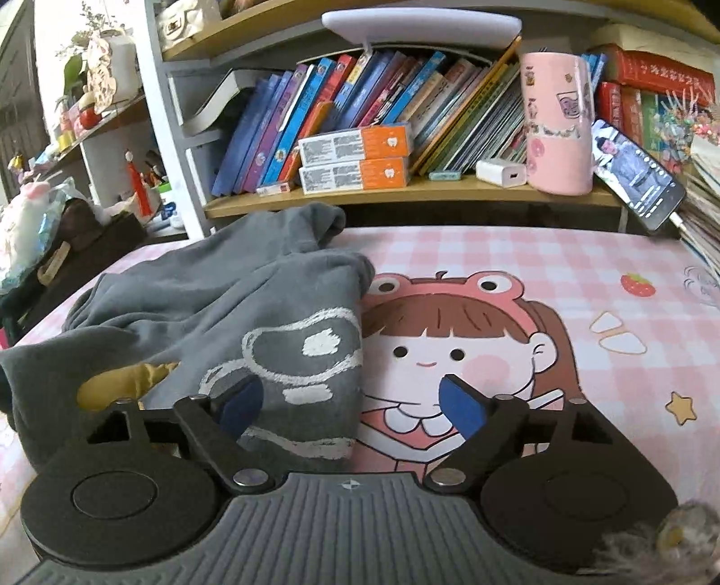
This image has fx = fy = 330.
Where in the image do you see the pink checked tablecloth, and how far from the camera (in inches)? Answer in JSON.
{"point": [563, 252], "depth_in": 11.1}
Can you see the bookshelf? Answer in JSON.
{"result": true}
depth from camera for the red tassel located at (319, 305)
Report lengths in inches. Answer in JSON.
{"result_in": null}
What's the distance to pixel (620, 379) from the camera position (inches)? Answer in JSON.
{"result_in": 5.9}
